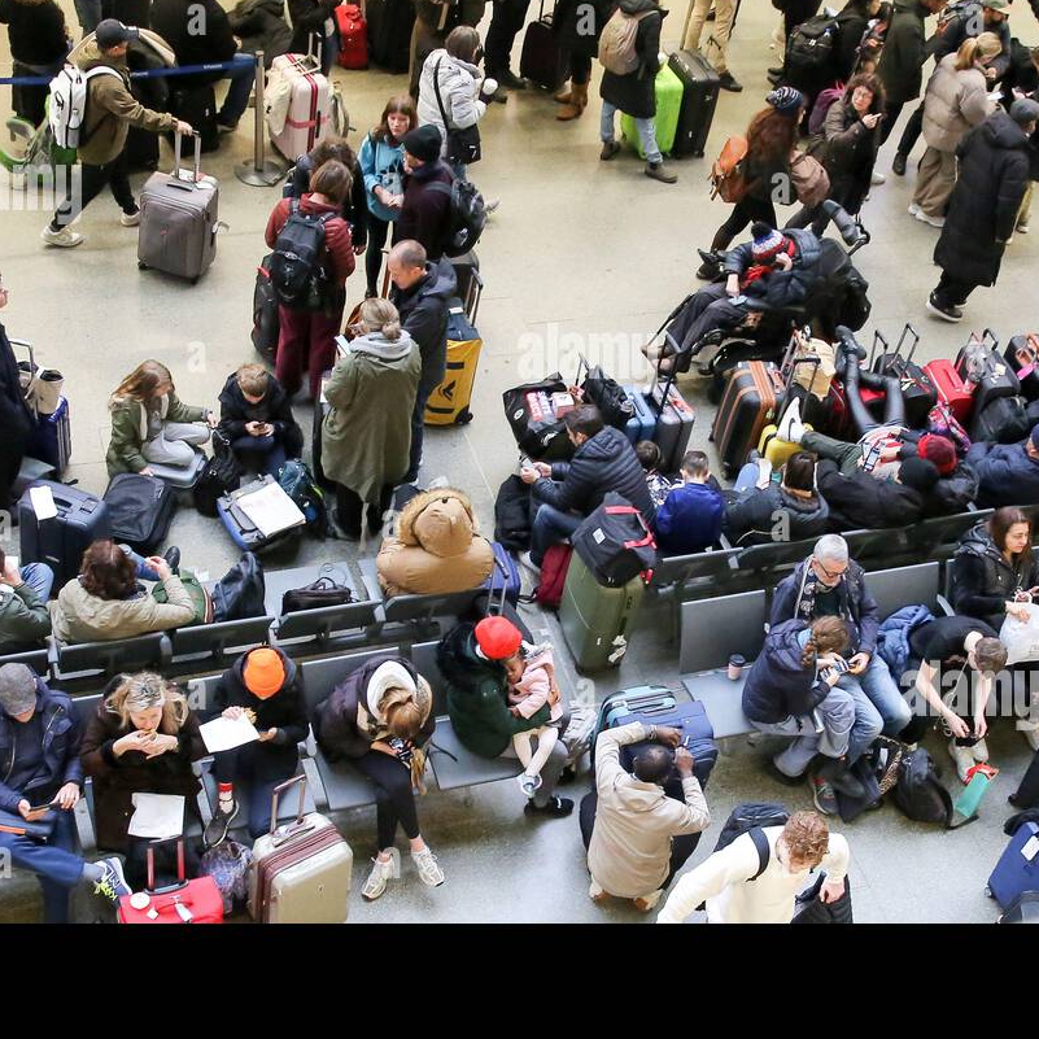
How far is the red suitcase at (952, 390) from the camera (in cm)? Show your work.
Edge pixels: (924, 365), (969, 415)
Real size ~ 41.5 cm
Size in pixels = sqrt((969 - 924)**2 + (415 - 365)**2) = 67 px
Focal length ~ 1570 px
Depth = focal length * real size / size in pixels = 1570 * 41.5 / 67 = 972.5 cm
